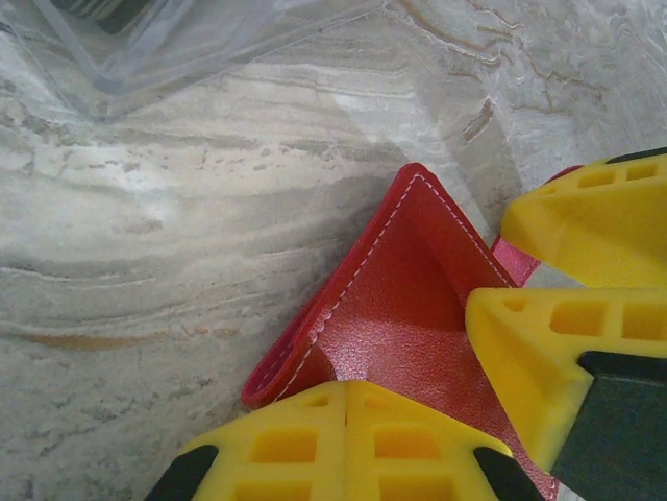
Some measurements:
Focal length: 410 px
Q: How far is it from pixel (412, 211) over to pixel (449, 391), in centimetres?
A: roughly 5.0 centimetres
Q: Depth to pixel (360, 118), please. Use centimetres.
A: roughly 11.6 centimetres
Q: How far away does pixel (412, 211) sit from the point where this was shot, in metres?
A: roughly 0.106 metres
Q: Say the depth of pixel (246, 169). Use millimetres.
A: roughly 95 millimetres
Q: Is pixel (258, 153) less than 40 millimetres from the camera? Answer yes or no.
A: no
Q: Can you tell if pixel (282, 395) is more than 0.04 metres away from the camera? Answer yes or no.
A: yes
